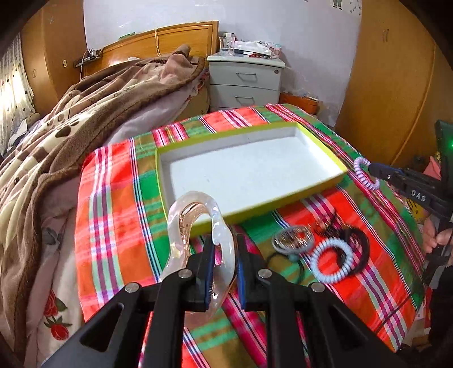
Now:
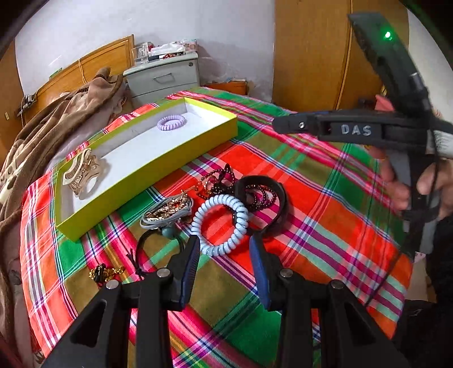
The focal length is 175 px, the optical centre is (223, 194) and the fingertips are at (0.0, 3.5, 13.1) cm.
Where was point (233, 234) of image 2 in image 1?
[341, 271]
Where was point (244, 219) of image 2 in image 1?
[351, 262]
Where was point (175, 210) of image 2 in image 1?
[302, 242]
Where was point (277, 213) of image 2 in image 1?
[360, 259]
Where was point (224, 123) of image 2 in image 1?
[340, 175]
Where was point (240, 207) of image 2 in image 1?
[349, 252]
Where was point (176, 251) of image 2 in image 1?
[297, 273]
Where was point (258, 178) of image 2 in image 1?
[356, 229]
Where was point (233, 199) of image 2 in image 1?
[345, 245]
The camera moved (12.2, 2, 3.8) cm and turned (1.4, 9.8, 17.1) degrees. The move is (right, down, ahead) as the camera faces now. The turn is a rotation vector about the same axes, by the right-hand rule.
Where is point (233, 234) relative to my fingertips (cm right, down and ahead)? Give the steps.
Match in image 1: (341, 271)
Lens distortion: too large to triangulate
Estimated depth ~ 13.5 cm
Right of the camera = (x - centre x) * depth / focal length = (233 - 223) * 13.5 / 175 = 0.8 cm
Down from the camera = (y - centre y) * depth / focal length = (234 - 194) * 13.5 / 175 = 3.1 cm
Offset = (right, down, depth) - fingertips = (0.8, 3.1, 13.5) - (0.0, 3.5, 13.1) = (0.8, -0.4, 0.4) cm
Is that point where the fingertips would close? maybe
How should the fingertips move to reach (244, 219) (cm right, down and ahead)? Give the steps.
Match in image 1: (351, 262)
Lens distortion: too large to triangulate
Estimated depth ~ 13.7 cm
Right of the camera = (x - centre x) * depth / focal length = (244 - 223) * 13.7 / 175 = 1.6 cm
Down from the camera = (y - centre y) * depth / focal length = (219 - 194) * 13.7 / 175 = 2.0 cm
Offset = (right, down, depth) - fingertips = (1.6, 2.0, 13.7) - (0.0, 3.5, 13.1) = (1.6, -1.5, 0.6) cm
Is that point where the fingertips would close? maybe
